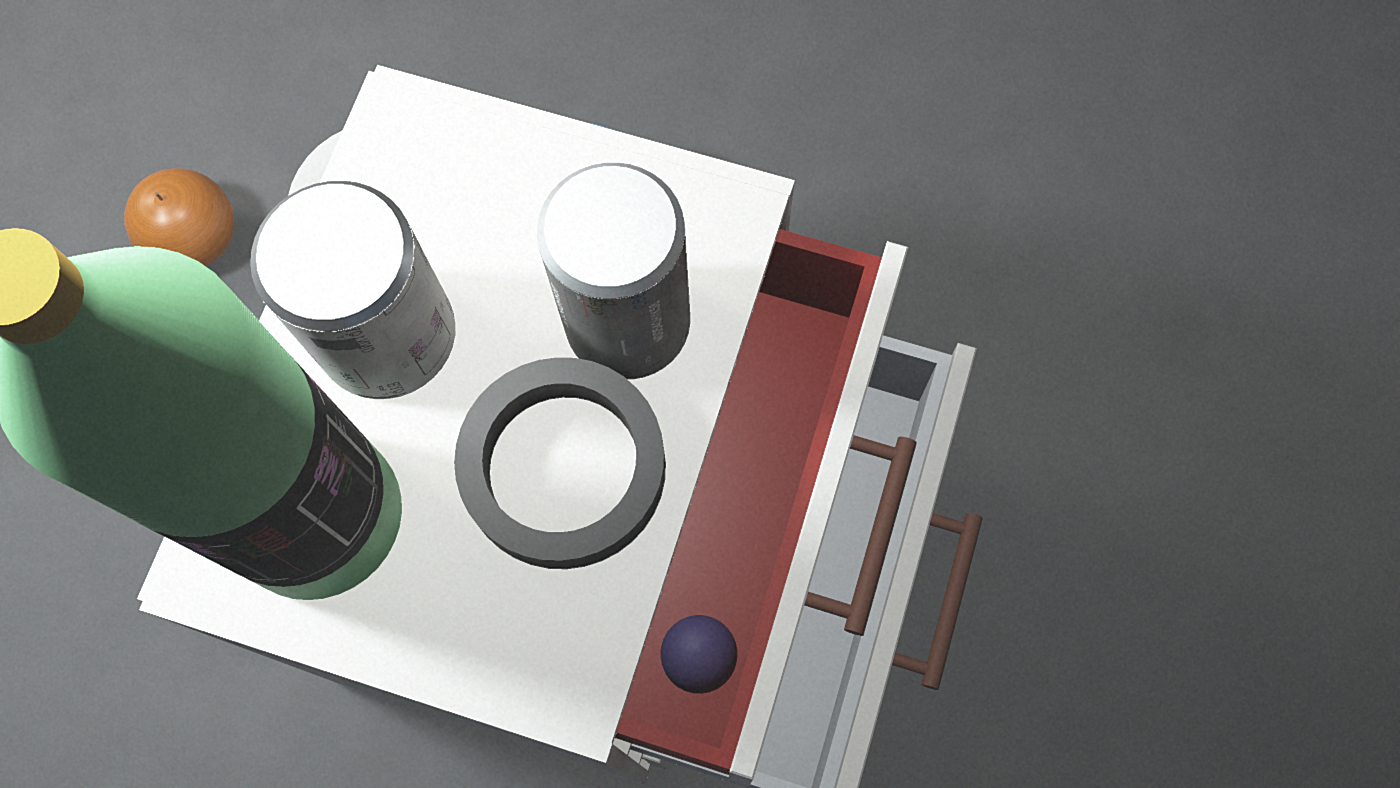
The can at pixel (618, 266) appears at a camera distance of 23.3 inches.
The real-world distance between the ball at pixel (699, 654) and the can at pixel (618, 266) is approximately 9.5 inches.
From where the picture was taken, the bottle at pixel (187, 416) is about 17.5 inches away.
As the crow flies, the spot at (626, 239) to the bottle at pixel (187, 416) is 8.5 inches.
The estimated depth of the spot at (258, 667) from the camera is 39.9 inches.
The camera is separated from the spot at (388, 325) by 24.4 inches.
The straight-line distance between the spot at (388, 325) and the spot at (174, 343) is 7.3 inches.
